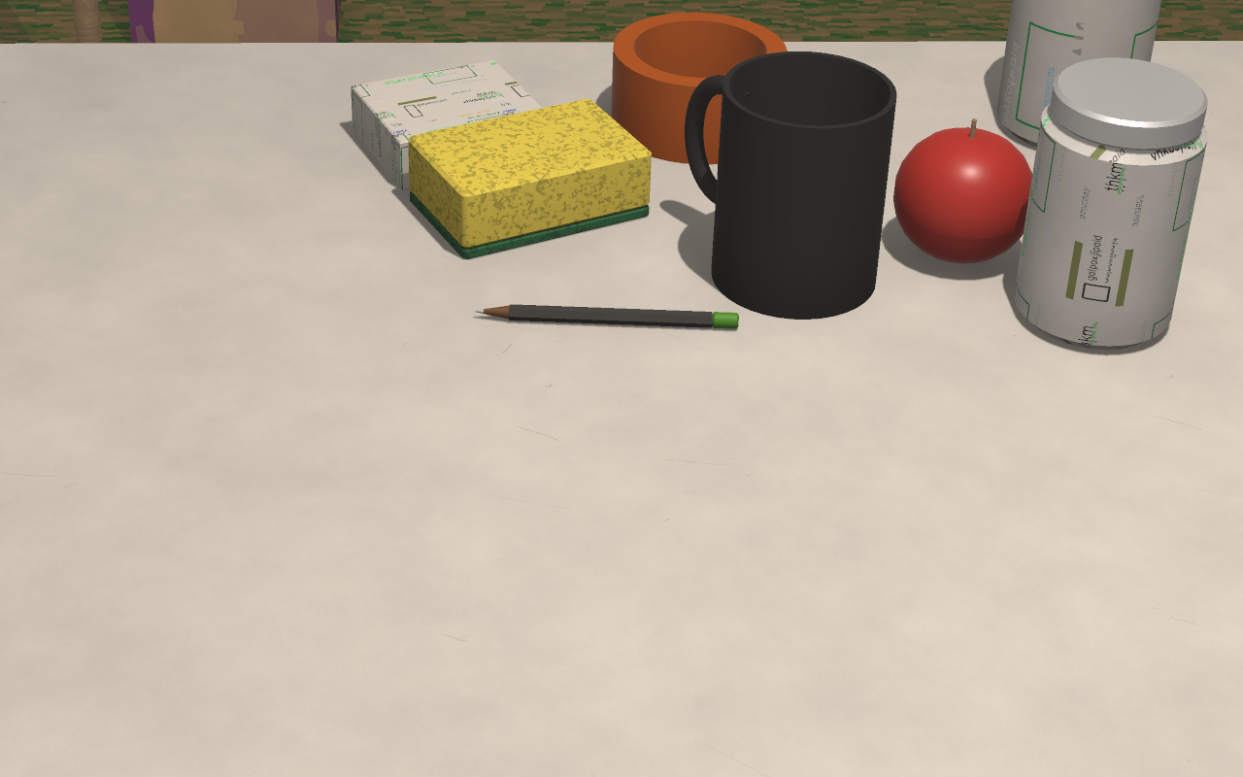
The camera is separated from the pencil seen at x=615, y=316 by 1081 mm.
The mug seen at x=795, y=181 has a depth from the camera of 1052 mm.
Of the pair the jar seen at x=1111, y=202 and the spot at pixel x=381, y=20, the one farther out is the spot at pixel x=381, y=20.
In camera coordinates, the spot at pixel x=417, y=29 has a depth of 2885 mm.
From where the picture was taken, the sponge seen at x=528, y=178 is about 1127 mm away.
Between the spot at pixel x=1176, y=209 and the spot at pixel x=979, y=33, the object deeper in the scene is the spot at pixel x=979, y=33.
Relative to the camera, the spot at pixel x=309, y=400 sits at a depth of 1022 mm.
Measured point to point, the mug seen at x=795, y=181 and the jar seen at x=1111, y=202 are 149 mm apart.
